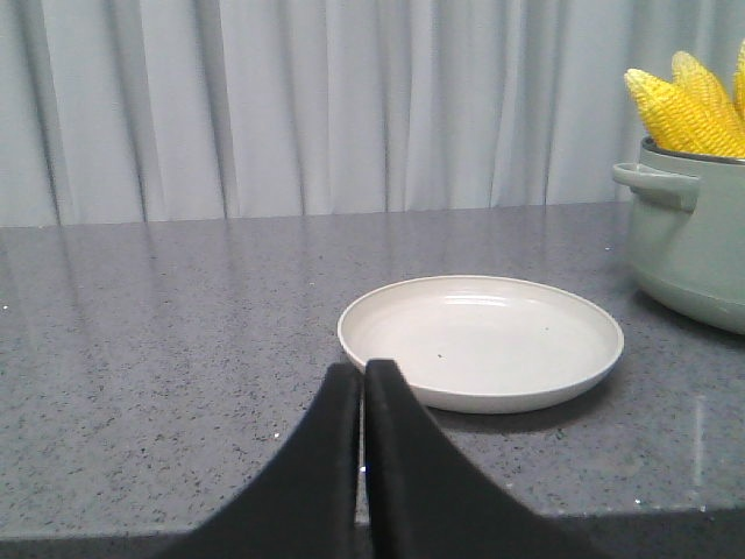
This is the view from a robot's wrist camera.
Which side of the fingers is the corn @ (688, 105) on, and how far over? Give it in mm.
265 right
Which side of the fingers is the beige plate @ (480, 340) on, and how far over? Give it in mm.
97 right
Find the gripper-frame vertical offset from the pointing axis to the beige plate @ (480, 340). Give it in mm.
146 down
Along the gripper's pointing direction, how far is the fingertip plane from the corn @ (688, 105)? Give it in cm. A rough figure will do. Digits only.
36
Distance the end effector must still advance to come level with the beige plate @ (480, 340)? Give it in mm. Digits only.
276
